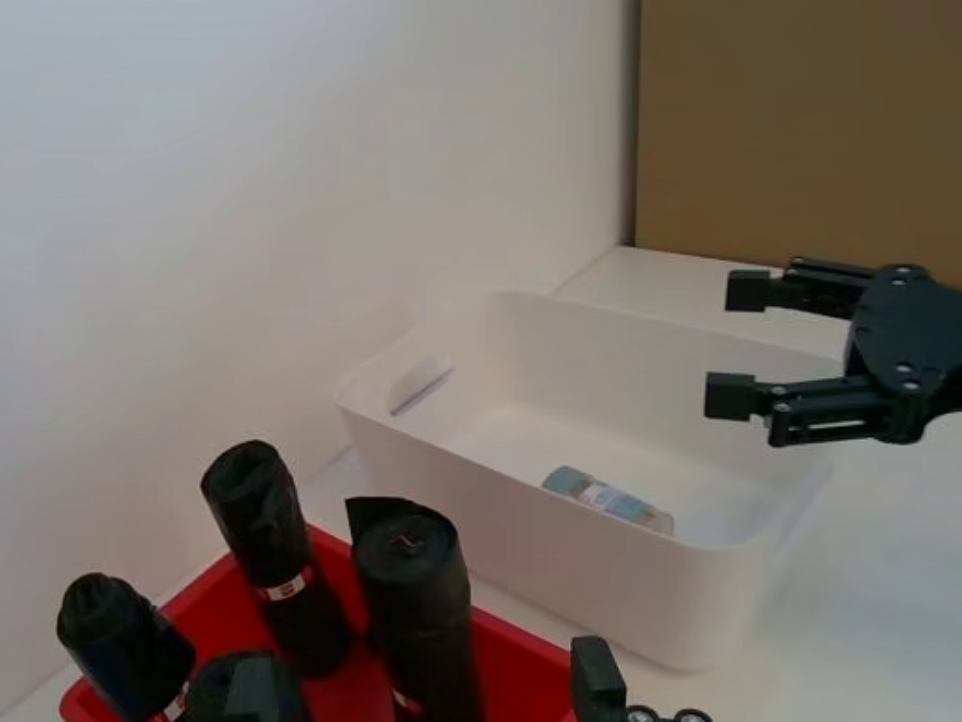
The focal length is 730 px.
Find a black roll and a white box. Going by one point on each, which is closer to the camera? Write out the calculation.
Black roll: pixel (408, 558), depth ≈ 30.6 cm
White box: pixel (506, 388), depth ≈ 64.1 cm
Compare the depths: 30.6 < 64.1
Answer: black roll
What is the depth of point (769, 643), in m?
0.427
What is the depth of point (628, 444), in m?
0.580
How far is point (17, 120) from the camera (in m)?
0.391
